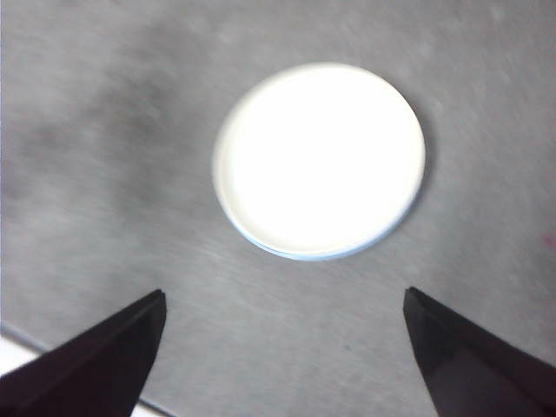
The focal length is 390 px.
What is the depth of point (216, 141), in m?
0.447
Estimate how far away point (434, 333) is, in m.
0.100
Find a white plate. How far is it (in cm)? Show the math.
Position in the image: (319, 160)
Endpoints: (223, 209), (414, 113)
Size in pixels = √((414 - 223)² + (209 - 113)²) = 214 px
True size ≈ 20.7 cm
Distance = focal length · true size / size in pixels = 390 · 20.7 / 214 = 37.7 cm
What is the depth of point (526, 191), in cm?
35.0
